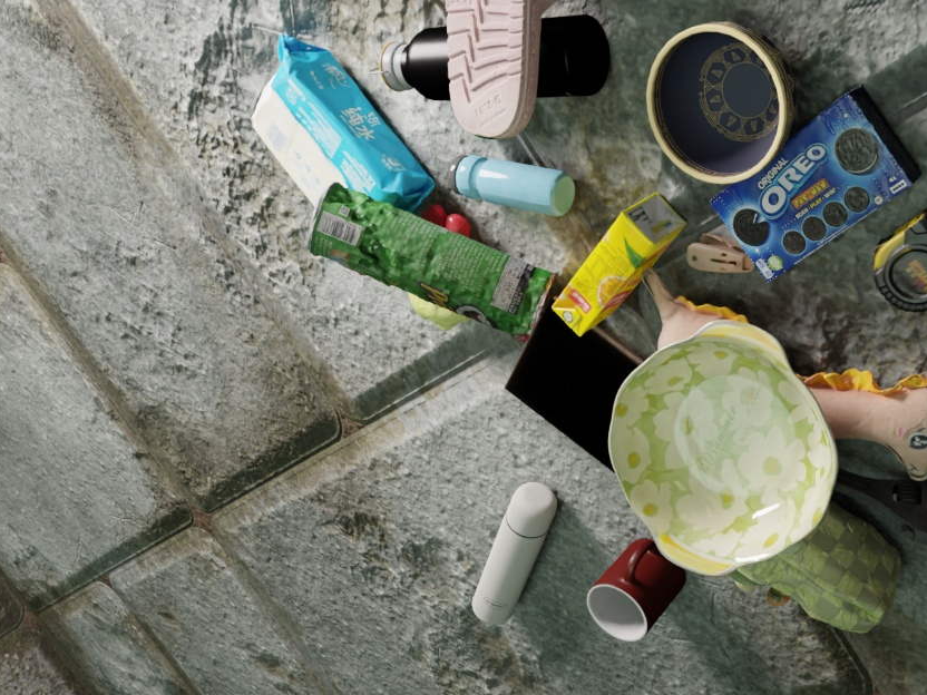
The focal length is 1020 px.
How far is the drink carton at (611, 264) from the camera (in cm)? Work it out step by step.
Edges: (667, 201), (567, 326)
True span across the view: about 14.0 cm
Apparent span = sqrt((667 - 567)^2 + (326 - 201)^2) = 160 px
Distance from the camera = focal length * true span / apparent span = 1020 * 14.0 / 160 = 89.2 cm
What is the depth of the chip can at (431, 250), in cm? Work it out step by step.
Edges: (315, 214), (542, 306)
True span across the view: about 22.7 cm
Apparent span = sqrt((542 - 315)^2 + (306 - 214)^2) = 245 px
Distance from the camera = focal length * true span / apparent span = 1020 * 22.7 / 245 = 94.5 cm
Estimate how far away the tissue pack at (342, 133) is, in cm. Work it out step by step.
Edges: (278, 37), (416, 212)
True span across the view: about 21.9 cm
Apparent span = sqrt((416 - 278)^2 + (212 - 37)^2) = 223 px
Distance from the camera = focal length * true span / apparent span = 1020 * 21.9 / 223 = 100.2 cm
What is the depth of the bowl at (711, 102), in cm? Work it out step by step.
Edges: (720, 21), (720, 184)
True span across the view: about 12.0 cm
Apparent span = 184 - 21 = 163 px
Distance from the camera = focal length * true span / apparent span = 1020 * 12.0 / 163 = 75.1 cm
